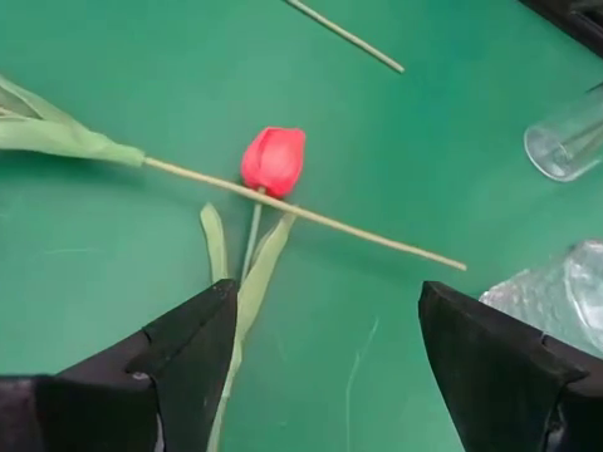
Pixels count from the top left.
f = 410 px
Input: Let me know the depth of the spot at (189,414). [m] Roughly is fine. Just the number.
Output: 0.07
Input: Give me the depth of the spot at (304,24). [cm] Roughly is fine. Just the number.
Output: 34
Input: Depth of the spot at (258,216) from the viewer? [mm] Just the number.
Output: 240
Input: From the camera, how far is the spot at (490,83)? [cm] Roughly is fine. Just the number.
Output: 39
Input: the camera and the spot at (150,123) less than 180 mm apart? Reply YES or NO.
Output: NO.
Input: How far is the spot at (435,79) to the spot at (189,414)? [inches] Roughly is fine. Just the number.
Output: 14
